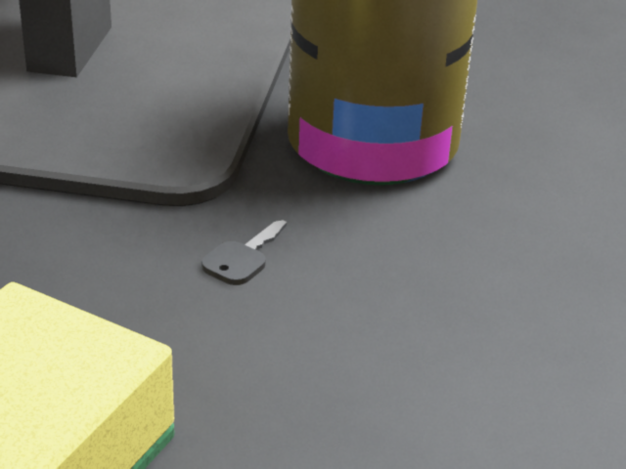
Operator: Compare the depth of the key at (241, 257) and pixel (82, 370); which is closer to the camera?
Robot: pixel (82, 370)
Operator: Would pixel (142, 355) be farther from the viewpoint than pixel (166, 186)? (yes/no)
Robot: No
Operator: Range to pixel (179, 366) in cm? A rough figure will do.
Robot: 44
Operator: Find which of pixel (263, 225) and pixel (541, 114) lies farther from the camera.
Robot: pixel (541, 114)
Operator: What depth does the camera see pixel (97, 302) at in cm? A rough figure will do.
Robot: 47
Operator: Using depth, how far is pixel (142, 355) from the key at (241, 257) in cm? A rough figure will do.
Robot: 11
